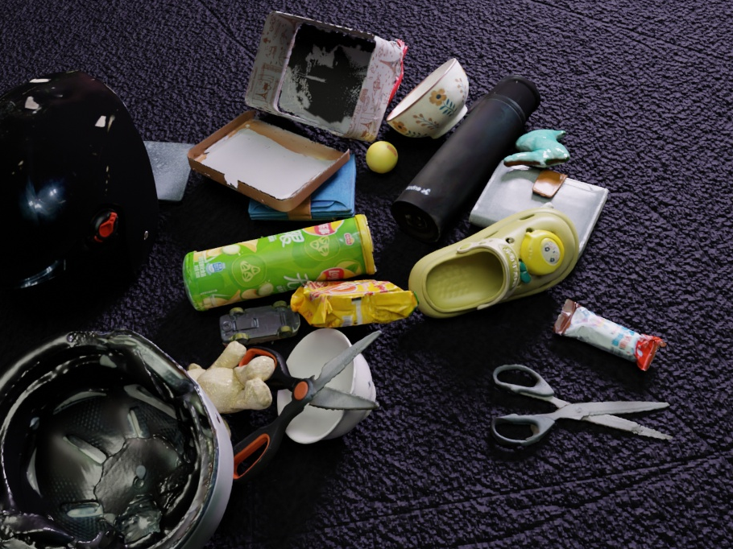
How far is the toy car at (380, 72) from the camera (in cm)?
100.4
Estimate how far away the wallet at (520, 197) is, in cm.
86.3
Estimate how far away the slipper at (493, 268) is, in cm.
78.8
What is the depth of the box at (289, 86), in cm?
94.6
